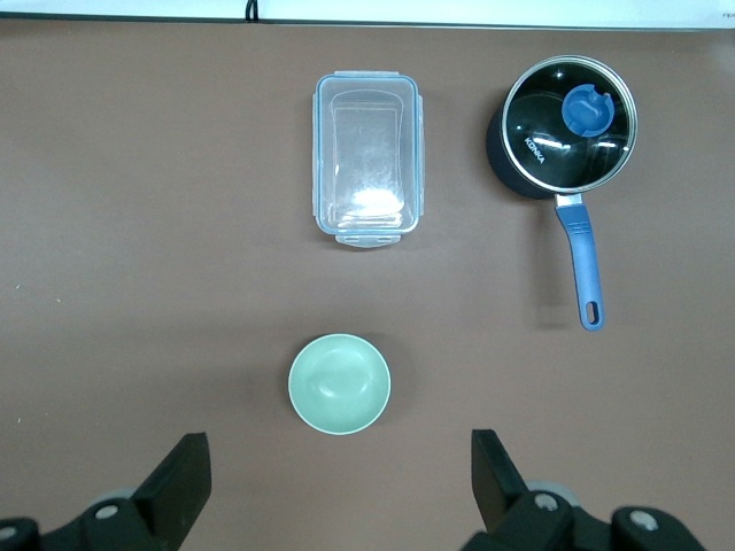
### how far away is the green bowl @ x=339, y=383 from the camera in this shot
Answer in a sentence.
In this image, the depth of the green bowl @ x=339, y=383 is roughly 61.9 centimeters.

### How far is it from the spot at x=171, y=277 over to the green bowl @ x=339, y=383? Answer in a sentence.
distance from the spot at x=171, y=277 to the green bowl @ x=339, y=383 is roughly 27.8 centimeters

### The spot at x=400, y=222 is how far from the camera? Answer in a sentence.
From the look of it, the spot at x=400, y=222 is 61.1 centimeters from the camera.

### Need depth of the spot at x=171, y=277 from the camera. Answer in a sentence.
The camera is separated from the spot at x=171, y=277 by 62.1 centimeters.

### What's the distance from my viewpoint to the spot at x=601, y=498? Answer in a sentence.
The spot at x=601, y=498 appears at a camera distance of 63.8 centimeters.

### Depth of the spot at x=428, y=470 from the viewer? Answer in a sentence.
Looking through the camera, the spot at x=428, y=470 is about 63.1 centimeters away.

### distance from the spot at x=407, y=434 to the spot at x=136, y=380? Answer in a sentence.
Between the spot at x=407, y=434 and the spot at x=136, y=380, the distance is 39.0 centimeters.

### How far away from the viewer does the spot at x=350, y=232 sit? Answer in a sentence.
From the look of it, the spot at x=350, y=232 is 59.1 centimeters from the camera.

